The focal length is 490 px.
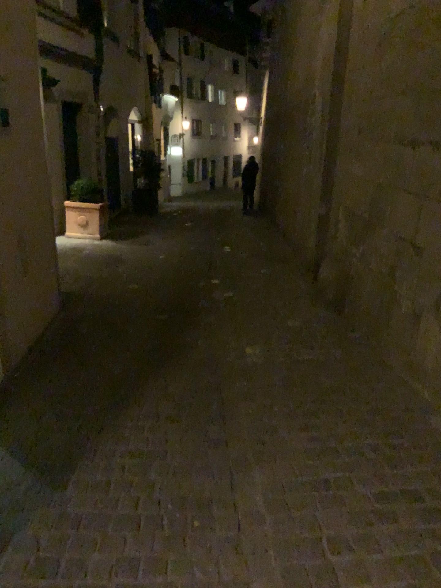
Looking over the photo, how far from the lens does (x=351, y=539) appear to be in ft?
6.05

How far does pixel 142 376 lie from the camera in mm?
3094

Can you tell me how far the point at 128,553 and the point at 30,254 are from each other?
2132 mm

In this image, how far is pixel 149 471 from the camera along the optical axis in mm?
2197

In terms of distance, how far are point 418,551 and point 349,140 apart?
3.49 meters

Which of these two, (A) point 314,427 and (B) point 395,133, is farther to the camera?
(B) point 395,133

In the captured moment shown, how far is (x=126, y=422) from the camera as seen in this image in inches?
101

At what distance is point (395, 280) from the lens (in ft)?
10.8

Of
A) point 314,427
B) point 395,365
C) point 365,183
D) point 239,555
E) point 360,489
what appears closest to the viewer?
point 239,555

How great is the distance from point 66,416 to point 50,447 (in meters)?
0.29

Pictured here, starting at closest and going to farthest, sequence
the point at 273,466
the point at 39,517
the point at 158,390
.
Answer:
the point at 39,517 < the point at 273,466 < the point at 158,390

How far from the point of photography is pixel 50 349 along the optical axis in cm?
339

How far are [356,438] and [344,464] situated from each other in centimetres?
23

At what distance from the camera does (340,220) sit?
4359mm

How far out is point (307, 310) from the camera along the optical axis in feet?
14.5

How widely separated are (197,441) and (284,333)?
1.64 m

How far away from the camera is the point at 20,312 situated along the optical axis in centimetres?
309

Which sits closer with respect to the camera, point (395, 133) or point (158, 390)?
point (158, 390)

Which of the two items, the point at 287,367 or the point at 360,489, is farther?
the point at 287,367

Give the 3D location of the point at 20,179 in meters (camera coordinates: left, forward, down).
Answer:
(1.25, 3.09, -0.68)

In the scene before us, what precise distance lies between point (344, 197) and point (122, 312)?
2207 millimetres

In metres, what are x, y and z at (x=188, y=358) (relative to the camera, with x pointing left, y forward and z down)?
(0.22, 3.41, 0.49)

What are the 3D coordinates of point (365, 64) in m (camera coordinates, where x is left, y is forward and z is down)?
(-1.19, 4.02, -1.83)
